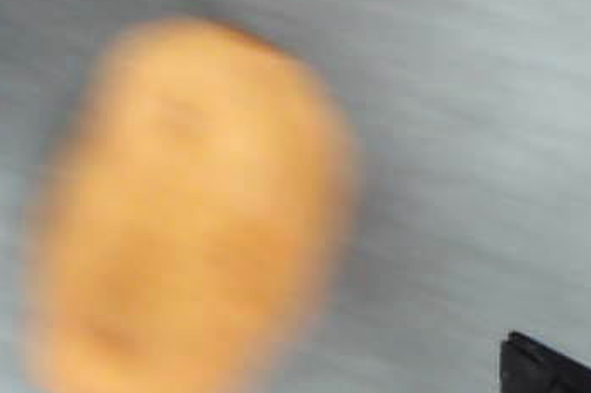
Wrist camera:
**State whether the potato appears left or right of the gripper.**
Left.

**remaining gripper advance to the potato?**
3.7 centimeters.

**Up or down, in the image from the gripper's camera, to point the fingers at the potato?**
Up.

